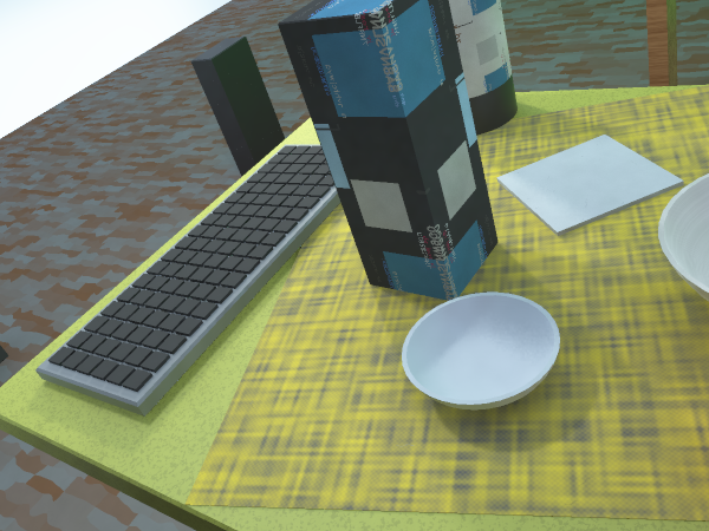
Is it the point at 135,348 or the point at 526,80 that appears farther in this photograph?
the point at 526,80

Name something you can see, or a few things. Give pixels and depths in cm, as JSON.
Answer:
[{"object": "tile", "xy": [586, 183], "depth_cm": 52.8}, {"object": "keyboard", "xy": [196, 286], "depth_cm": 55.0}, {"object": "bowl", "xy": [481, 351], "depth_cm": 41.5}, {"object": "box", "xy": [396, 129], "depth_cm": 39.4}]

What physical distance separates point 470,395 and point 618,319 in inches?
4.17

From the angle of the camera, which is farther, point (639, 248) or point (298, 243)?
point (298, 243)

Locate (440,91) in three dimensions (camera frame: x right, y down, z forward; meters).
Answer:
(0.053, -0.108, 0.410)

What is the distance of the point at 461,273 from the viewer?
46.6 cm

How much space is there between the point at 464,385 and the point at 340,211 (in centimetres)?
26.2

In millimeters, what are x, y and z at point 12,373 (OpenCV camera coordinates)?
(-1100, 348, 2117)

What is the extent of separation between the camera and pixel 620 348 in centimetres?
39.0

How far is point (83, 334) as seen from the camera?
54.1 cm

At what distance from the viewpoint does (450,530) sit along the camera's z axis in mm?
330

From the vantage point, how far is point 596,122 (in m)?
0.61

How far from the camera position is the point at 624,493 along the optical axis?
0.32m

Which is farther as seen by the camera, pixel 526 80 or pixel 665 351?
pixel 526 80

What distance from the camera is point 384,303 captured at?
48.7cm

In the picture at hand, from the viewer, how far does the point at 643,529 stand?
0.995ft

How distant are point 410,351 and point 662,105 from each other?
14.46 inches

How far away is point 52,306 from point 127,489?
7.139 feet
